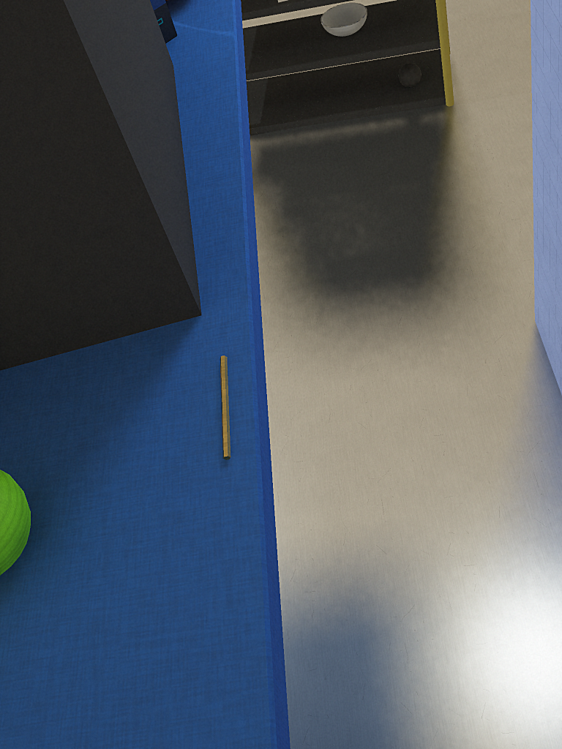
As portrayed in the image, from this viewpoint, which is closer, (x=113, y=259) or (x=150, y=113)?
(x=113, y=259)

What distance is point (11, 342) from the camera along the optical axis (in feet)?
1.647

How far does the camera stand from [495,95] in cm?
210.2

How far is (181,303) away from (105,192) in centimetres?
8.7

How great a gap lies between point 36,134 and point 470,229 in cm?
152.1

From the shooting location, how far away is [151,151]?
1.583 ft

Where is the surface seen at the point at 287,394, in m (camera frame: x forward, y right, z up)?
(1.647, 0.013, -0.039)

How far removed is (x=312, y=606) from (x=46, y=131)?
3.543 ft

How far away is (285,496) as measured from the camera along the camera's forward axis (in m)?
1.501

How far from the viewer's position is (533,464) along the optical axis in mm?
1426

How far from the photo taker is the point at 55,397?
0.492 meters

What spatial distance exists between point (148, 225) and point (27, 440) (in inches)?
5.41

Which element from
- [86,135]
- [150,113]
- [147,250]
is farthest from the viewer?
[150,113]

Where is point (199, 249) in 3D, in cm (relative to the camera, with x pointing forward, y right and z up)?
(54.7, -5.2, 8.0)

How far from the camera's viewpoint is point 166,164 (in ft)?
1.724

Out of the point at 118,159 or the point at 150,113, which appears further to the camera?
the point at 150,113

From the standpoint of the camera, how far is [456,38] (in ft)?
7.562

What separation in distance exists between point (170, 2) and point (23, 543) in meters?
0.563

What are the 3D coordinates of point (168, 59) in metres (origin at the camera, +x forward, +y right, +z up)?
(0.684, -0.090, 0.252)

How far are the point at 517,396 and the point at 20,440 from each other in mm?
1188

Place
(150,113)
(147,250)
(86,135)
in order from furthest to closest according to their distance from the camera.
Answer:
(150,113) → (147,250) → (86,135)

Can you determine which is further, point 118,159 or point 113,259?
point 113,259

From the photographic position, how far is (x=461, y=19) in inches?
92.90
